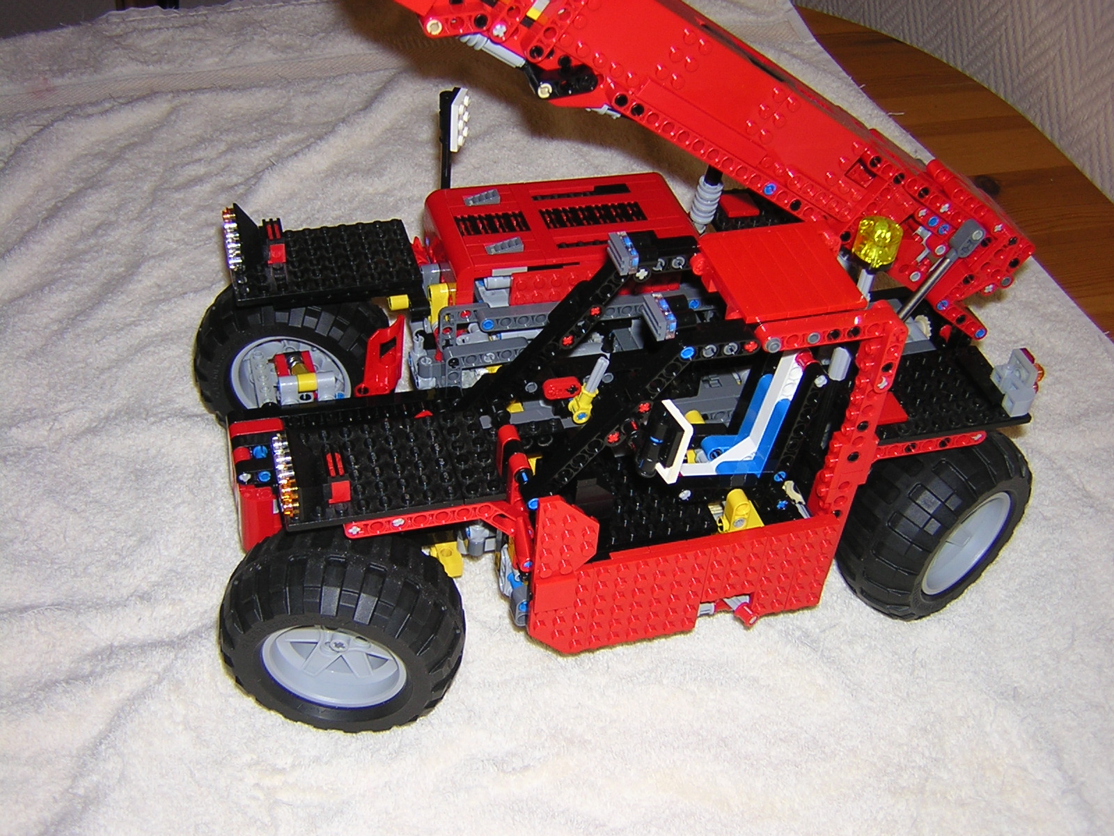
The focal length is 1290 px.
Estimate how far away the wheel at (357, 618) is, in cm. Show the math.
Edge pixels: (219, 630), (465, 630)
Actual size ≈ 9.8 cm
Size in the image = 465 - 219 = 246 px
Depth = focal length × actual size / size in the image = 1290 × 9.8 / 246 = 51.4 cm
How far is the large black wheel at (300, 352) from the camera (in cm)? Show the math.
Edge pixels: (200, 325), (386, 325)
Actual size ≈ 8.9 cm
Size in the image = 386 - 200 = 186 px
Depth = focal length × actual size / size in the image = 1290 × 8.9 / 186 = 61.7 cm
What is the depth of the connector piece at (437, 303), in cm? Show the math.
Edge pixels: (432, 284), (433, 327)
Actual size ≈ 1.9 cm
Size in the image = √((433 - 432)² + (327 - 284)²) = 43 px
Depth = focal length × actual size / size in the image = 1290 × 1.9 / 43 = 57.0 cm
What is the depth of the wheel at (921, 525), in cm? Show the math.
Edge pixels: (998, 432), (869, 606)
Actual size ≈ 9.7 cm
Size in the image = √((998 - 869)² + (606 - 432)²) = 217 px
Depth = focal length × actual size / size in the image = 1290 × 9.7 / 217 = 57.7 cm
